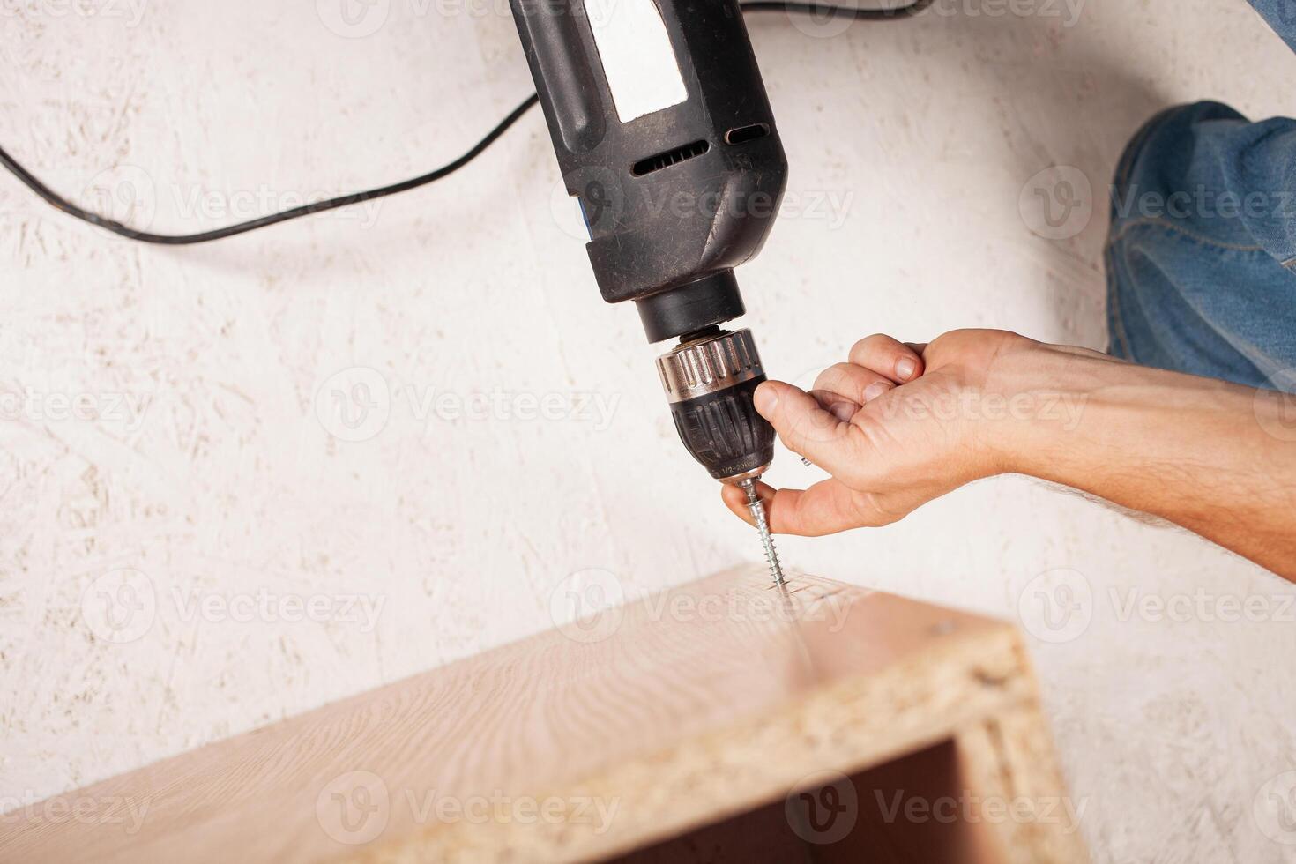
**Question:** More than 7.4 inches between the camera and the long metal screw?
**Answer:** yes

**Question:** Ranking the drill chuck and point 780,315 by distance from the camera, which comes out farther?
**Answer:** Depth comparison of the drill chuck and point 780,315: the farther is point 780,315.

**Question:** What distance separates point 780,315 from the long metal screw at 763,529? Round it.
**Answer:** The distance separating point 780,315 and the long metal screw at 763,529 is roughly 6 inches.

